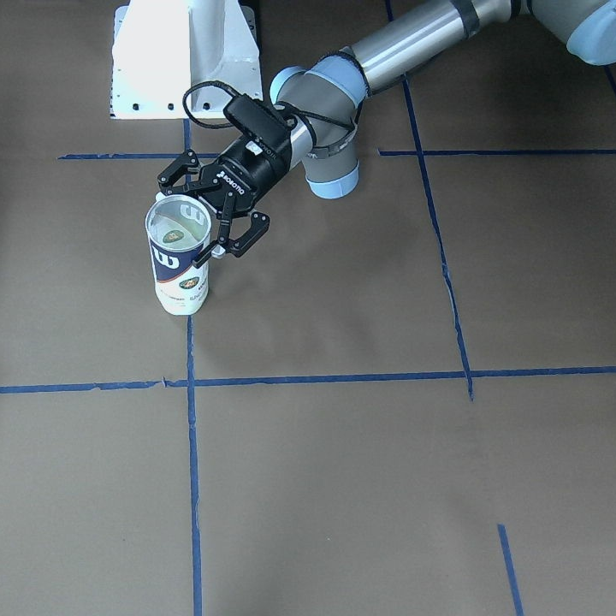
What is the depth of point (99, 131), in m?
1.01
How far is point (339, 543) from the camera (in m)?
0.76
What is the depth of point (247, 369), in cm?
84.7
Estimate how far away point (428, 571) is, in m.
0.75
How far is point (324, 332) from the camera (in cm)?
87.6
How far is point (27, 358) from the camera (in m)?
0.84
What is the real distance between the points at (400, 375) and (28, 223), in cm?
61.1
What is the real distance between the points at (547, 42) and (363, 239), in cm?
59.7
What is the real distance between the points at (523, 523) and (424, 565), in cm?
14.7
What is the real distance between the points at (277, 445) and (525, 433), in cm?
34.6
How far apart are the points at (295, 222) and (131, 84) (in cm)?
38.6
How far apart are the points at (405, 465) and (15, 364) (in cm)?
56.0
